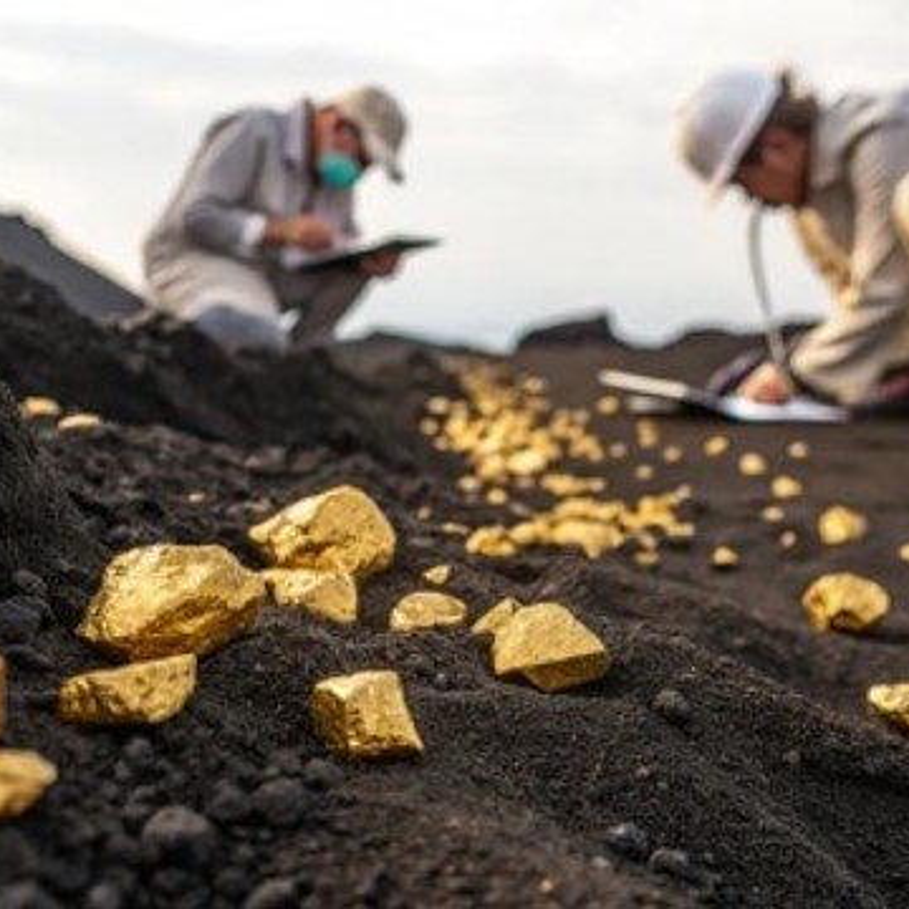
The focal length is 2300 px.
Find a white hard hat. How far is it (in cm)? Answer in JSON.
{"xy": [723, 124], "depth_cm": 482.7}
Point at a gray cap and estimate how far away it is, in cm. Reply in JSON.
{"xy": [377, 124], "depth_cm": 470.5}
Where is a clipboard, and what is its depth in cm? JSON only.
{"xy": [718, 402], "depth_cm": 495.2}
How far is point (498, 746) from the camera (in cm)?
254.4
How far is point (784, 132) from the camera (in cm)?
488.8
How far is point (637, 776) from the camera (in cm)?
254.3
